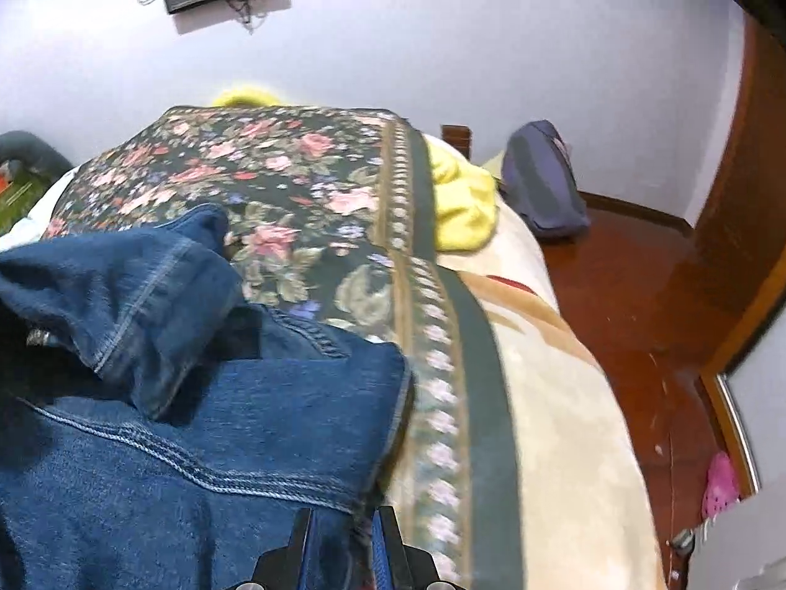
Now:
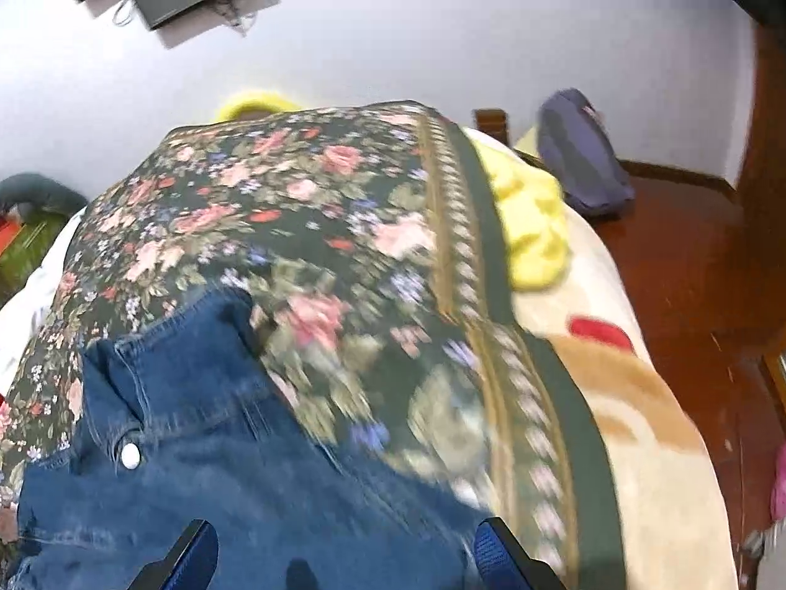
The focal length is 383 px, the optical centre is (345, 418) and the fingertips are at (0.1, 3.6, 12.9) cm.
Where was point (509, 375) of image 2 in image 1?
[416, 276]
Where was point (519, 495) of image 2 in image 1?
[416, 342]
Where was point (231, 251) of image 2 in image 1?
[215, 193]
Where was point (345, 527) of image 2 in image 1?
[277, 355]
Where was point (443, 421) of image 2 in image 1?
[360, 297]
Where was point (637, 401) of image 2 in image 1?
[532, 320]
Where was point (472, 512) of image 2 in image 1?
[376, 349]
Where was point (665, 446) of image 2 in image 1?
[553, 347]
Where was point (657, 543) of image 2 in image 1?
[542, 401]
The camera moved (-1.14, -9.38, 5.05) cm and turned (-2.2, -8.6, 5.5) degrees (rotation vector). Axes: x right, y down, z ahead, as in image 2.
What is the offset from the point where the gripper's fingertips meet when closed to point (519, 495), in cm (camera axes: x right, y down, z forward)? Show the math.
In image 1: (416, 342)
Lens distortion: significant, but it mostly cancels in the depth
With the camera's turn undone = (416, 342) rotated by (2.2, 8.6, -5.5) degrees = (470, 314)
Parallax in y = 314 - 495 = -181 px
Pixels from centre = 314 - 418 = -104 px
Depth = (focal length * move down - pixels from centre * move ahead) / parallax = (383 * (-9.38) - (-104) * 5.05) / (-181) = (-3592.54 - (-525.2)) / (-181) = -3067.34 / (-181) = 16.9 cm
Right of the camera ~ 8.4 cm
Down from the camera ~ 3.7 cm
Offset = (right, down, depth) - fingertips = (8.4, 3.7, 16.9) - (0.1, 3.6, 12.9) = (8.3, 0.1, 4.0) cm
Would the fingertips close on that exact spot? no
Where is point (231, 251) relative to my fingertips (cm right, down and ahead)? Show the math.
In image 1: (215, 193)
Lens distortion: too large to triangulate
Estimated depth ~ 28.6 cm
Right of the camera ~ -9.4 cm
Down from the camera ~ -13.8 cm
Offset = (right, down, depth) - fingertips = (-9.4, -13.8, 28.6) - (0.1, 3.6, 12.9) = (-9.5, -17.4, 15.7) cm
Would the fingertips close on that exact spot? no
